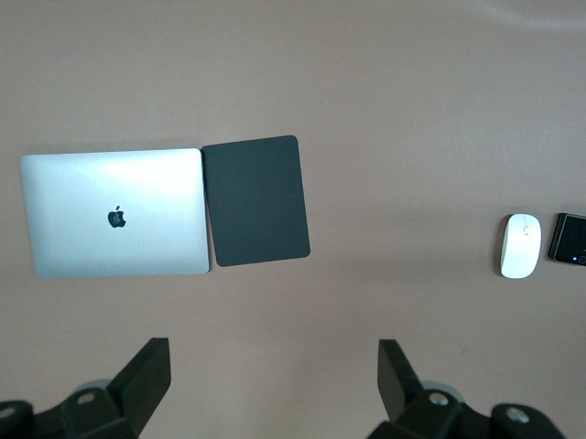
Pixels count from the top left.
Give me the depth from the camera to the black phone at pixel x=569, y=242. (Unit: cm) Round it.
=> Estimated at 60cm.
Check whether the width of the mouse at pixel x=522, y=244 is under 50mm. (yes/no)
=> No.
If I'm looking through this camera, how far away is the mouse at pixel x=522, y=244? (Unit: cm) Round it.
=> Roughly 59cm.
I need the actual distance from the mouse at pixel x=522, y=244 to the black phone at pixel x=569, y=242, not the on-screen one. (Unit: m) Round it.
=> Approximately 0.09m.
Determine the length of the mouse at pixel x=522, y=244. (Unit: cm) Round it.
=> Around 11cm long.
